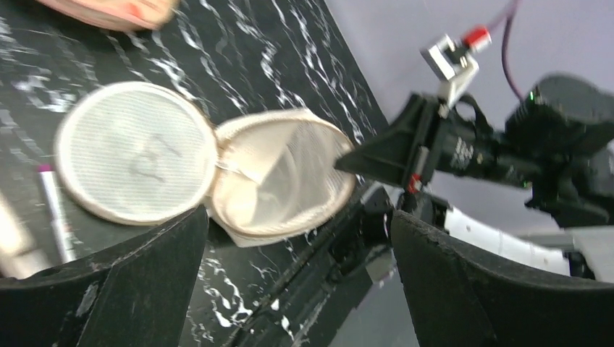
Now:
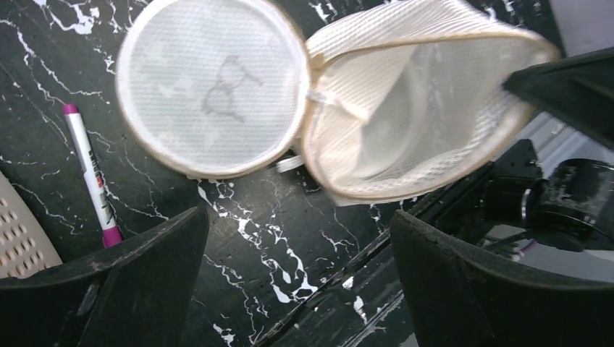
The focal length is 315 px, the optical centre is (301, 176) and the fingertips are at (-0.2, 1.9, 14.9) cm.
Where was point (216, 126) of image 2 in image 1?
[143, 185]
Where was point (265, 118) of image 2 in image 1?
[182, 181]
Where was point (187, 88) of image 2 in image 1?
[119, 155]
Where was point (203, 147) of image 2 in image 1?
[131, 201]
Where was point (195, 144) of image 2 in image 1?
[124, 198]
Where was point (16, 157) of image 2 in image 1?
out of view
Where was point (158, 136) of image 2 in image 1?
[93, 192]
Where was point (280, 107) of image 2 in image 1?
[194, 173]
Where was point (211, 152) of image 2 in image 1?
[138, 205]
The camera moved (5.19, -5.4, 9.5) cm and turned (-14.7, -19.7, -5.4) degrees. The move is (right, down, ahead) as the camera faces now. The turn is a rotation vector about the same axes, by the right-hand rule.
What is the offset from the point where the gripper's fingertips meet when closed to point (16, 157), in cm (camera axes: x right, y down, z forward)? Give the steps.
Match in image 1: out of view, so can't triangulate
Estimated depth ~ 23.0 cm
Right of the camera ~ -21.2 cm
Down from the camera ~ -1.4 cm
From the fingertips = (right, down, depth) - fingertips = (-21.2, -1.4, 23.0) - (-0.2, 1.9, 14.9) = (-21.0, -3.3, 8.1) cm
Would closing now pinch that exact spot? no
